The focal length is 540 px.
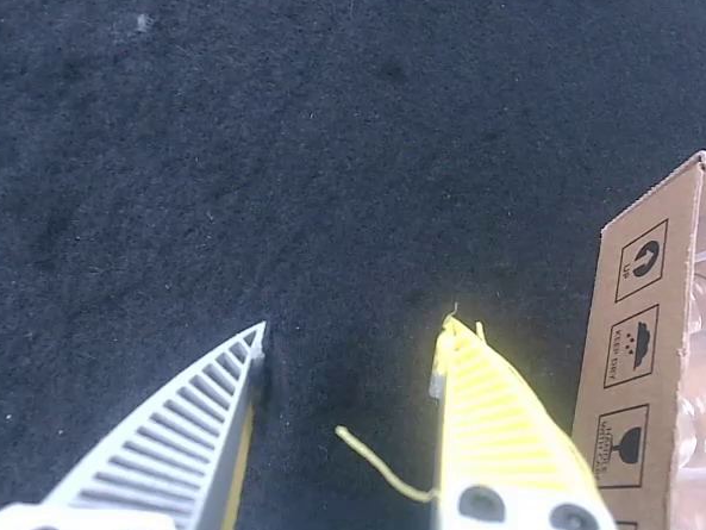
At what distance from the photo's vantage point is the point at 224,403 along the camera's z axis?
0.10 metres

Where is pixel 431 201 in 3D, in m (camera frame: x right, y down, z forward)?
(0.031, -0.025, 0.215)

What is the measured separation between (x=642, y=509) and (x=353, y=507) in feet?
0.26

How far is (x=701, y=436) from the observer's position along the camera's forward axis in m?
0.19

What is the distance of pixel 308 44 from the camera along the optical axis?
0.24 m

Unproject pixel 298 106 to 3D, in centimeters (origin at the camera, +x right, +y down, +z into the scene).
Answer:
(-2.2, -6.5, 22.1)

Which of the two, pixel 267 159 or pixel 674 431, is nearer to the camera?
pixel 674 431

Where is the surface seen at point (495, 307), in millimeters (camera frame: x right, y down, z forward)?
(53, 16, 202)

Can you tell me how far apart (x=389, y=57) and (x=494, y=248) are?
0.10m

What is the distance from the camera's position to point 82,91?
20.4cm

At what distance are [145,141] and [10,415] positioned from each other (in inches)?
4.08

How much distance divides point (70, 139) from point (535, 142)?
0.19 metres

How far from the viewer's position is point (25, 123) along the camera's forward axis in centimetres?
19.4

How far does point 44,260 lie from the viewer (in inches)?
6.93

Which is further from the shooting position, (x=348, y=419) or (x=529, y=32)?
(x=529, y=32)

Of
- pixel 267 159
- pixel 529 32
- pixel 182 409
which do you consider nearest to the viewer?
pixel 182 409

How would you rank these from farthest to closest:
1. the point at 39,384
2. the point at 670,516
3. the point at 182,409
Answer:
the point at 39,384
the point at 670,516
the point at 182,409

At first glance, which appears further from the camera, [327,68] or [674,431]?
[327,68]

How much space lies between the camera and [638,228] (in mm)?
193

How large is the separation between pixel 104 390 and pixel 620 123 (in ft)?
0.80

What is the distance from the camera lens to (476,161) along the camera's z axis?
228mm

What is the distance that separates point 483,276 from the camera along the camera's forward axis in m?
0.21

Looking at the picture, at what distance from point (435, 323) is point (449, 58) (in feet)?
0.42
